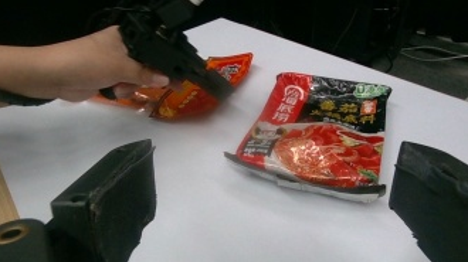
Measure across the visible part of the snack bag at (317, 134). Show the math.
Real size ≈ 13.7 cm
Edges: (253, 126), (382, 144)
Size in the image = √((382 - 253)² + (144 - 126)²) = 130 px
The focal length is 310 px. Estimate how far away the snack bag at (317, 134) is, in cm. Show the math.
Distance from the camera = focal length × real size / size in the image = 310 × 13.7 / 130 = 32.7 cm
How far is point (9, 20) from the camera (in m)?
0.954
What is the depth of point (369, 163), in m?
0.292
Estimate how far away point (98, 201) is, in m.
0.065
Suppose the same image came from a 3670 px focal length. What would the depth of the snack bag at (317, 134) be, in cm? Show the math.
Distance from the camera = focal length × real size / size in the image = 3670 × 13.7 / 130 = 386.8 cm
